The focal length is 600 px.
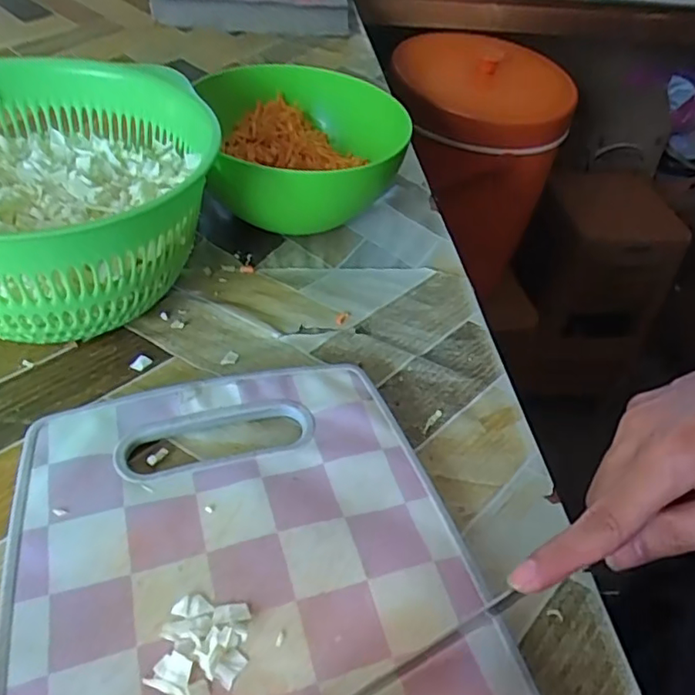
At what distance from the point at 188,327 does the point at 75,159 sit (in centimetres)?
13.7

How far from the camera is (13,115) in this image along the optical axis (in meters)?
0.441

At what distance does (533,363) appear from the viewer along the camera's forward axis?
5.809 feet

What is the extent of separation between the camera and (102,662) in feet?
0.851

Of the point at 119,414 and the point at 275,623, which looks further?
the point at 119,414

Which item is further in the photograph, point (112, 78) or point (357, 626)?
point (112, 78)

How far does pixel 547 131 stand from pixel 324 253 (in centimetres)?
76.2

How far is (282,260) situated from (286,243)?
0.82 inches

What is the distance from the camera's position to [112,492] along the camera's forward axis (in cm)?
31.7

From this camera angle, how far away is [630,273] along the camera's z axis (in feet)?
4.916

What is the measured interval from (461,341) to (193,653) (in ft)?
0.915

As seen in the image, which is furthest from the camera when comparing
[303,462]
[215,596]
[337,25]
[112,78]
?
[337,25]

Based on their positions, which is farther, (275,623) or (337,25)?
(337,25)

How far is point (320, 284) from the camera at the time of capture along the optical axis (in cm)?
47.8

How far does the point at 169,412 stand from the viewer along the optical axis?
0.356m

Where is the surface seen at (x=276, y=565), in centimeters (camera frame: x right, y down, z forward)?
(-3.5, 10.7, 29.6)

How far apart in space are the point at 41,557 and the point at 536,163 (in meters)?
1.055

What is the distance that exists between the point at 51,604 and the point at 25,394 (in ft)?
0.475

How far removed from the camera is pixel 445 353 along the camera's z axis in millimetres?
440

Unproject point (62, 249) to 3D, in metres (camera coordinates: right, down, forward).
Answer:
(-0.146, -0.050, 0.309)

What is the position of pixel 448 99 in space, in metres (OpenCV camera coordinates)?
(0.217, -0.535, 1.299)

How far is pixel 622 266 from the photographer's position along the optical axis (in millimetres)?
1470

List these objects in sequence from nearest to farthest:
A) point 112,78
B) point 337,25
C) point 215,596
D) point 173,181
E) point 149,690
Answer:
1. point 149,690
2. point 215,596
3. point 173,181
4. point 112,78
5. point 337,25
